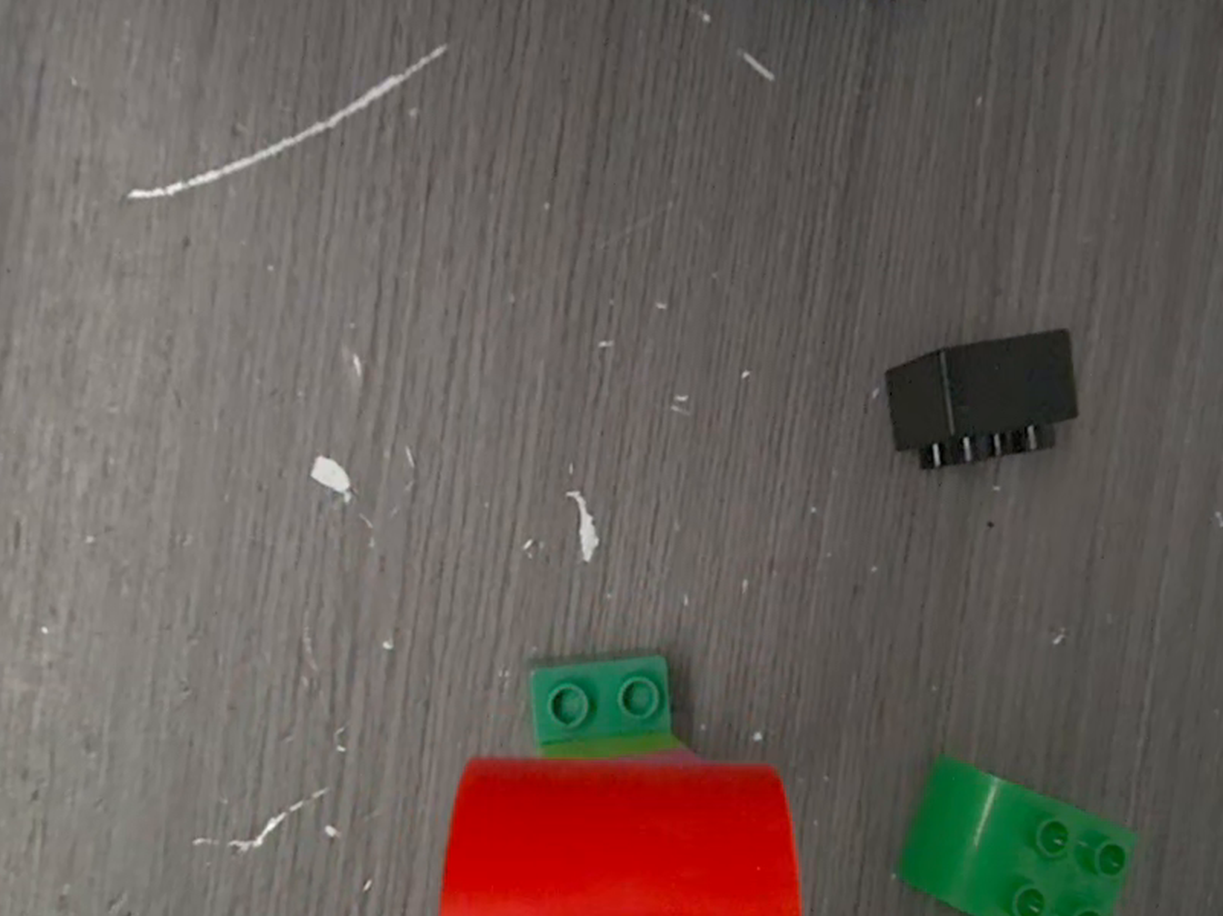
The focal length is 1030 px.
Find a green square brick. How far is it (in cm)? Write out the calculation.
Pixel: (1023, 860)
Endpoints: (914, 818), (1117, 898)
Size in pixels = √((1117 − 914)² + (898 − 818)²) = 218 px
Actual size ≈ 5.1 cm
Distance from the camera = focal length × actual size / size in pixels = 1030 × 5.1 / 218 = 24.1 cm
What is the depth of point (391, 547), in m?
0.25
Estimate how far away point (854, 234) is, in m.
0.26
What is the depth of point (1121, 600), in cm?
27.1
